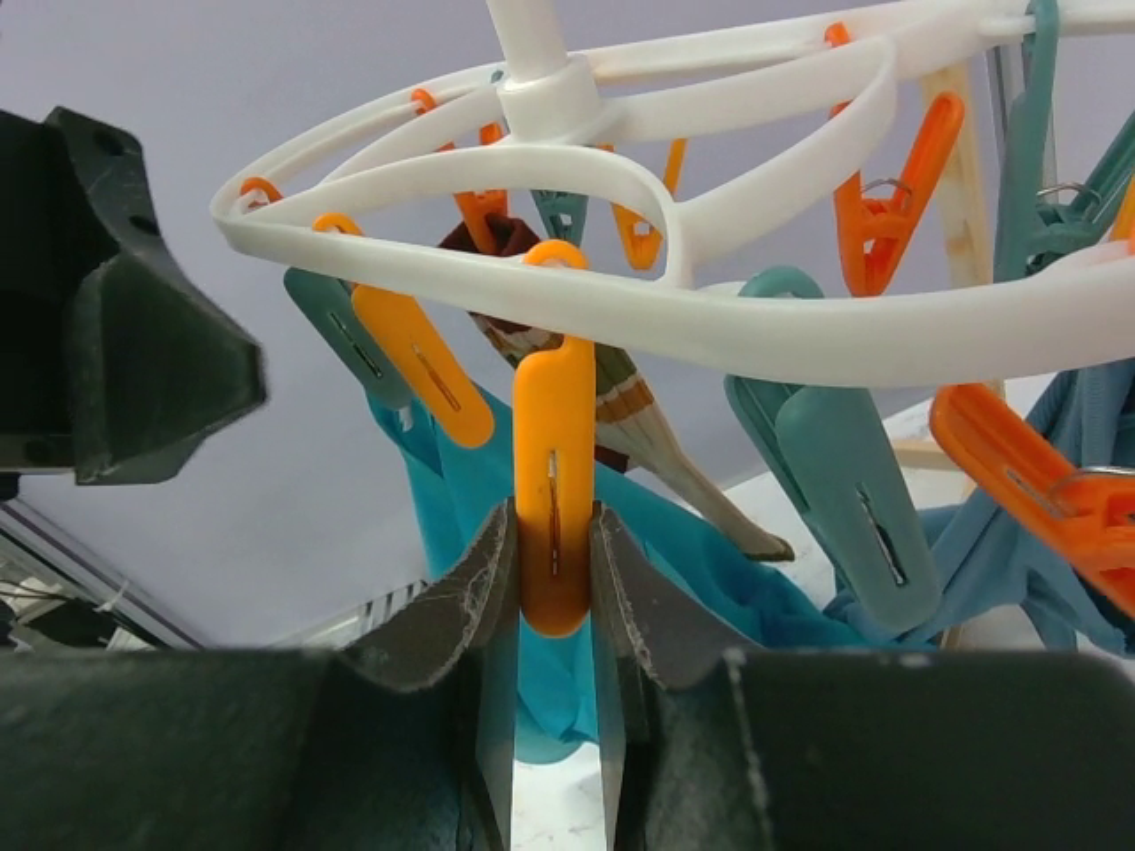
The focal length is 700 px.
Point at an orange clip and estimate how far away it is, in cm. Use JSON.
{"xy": [554, 408], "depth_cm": 12.9}
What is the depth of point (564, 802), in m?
0.550
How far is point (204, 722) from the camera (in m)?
0.032
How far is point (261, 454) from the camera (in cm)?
71.2
